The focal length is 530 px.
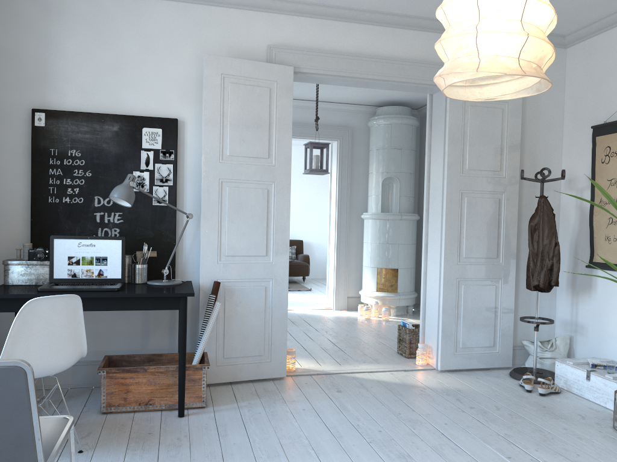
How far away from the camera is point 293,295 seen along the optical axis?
345 inches

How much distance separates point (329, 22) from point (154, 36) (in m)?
1.31

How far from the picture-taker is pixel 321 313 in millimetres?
7027

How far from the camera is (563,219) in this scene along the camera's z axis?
4601 mm

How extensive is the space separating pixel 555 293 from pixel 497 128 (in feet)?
5.06

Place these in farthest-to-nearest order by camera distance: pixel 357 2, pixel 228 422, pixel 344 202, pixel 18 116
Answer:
pixel 344 202, pixel 357 2, pixel 18 116, pixel 228 422

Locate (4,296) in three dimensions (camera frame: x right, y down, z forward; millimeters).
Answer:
(-1659, 303, 2916)

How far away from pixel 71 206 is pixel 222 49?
1556 mm

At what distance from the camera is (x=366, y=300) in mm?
7052

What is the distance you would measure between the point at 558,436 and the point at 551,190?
2.30m

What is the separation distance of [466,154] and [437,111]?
0.45m

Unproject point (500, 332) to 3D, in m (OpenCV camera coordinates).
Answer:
(1.60, 0.77, 4.46)

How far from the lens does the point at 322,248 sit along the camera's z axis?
11.4 m

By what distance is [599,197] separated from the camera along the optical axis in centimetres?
417

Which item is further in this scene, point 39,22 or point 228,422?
point 39,22

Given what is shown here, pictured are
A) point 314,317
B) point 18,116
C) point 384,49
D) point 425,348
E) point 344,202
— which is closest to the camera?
point 18,116

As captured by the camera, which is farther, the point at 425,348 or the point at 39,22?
the point at 425,348

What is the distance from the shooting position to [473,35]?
143 centimetres

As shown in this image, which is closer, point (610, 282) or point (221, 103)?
point (221, 103)

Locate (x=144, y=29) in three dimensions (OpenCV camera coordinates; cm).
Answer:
(-116, -150, 377)

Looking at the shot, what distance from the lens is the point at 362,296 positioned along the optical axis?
715 centimetres

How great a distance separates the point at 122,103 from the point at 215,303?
1560mm

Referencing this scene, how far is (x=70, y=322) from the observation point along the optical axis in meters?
2.60
